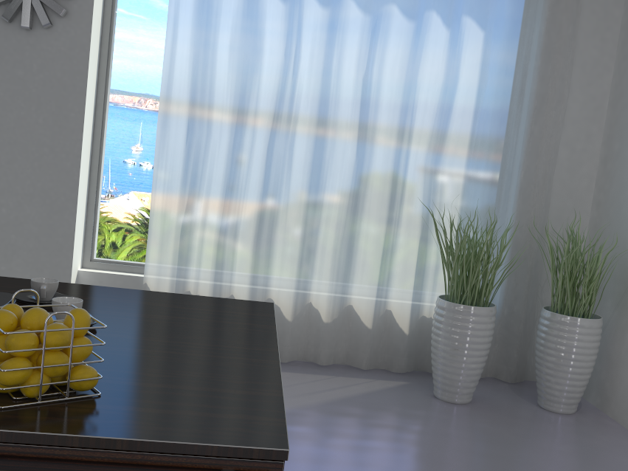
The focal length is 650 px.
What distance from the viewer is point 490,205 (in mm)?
4643

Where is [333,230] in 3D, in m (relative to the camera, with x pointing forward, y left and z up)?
(4.54, -0.14, 0.03)

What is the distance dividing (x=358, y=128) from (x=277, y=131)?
1.80ft

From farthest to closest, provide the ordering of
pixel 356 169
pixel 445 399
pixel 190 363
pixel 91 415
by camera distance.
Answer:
pixel 356 169
pixel 445 399
pixel 190 363
pixel 91 415

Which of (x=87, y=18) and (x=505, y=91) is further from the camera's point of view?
(x=505, y=91)

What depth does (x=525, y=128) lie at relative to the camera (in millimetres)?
4628

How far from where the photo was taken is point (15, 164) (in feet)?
14.0

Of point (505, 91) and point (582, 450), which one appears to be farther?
point (505, 91)

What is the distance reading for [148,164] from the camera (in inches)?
182

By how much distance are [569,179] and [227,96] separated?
2524mm

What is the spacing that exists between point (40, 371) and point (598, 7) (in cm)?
464

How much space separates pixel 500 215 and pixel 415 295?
84 centimetres

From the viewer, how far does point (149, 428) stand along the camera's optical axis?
3.84ft

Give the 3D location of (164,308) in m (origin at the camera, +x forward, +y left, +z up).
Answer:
(2.11, 0.48, -0.24)

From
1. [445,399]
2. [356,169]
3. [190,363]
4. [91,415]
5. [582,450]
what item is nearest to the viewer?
[91,415]

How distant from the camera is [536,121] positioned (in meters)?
4.62

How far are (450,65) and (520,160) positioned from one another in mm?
848

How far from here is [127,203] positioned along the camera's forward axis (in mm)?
4631

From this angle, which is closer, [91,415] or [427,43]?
[91,415]

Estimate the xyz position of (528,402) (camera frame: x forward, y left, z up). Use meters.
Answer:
(4.34, -1.44, -1.12)

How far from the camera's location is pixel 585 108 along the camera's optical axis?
4.70 metres

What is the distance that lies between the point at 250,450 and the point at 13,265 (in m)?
3.70

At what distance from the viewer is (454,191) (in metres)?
4.60
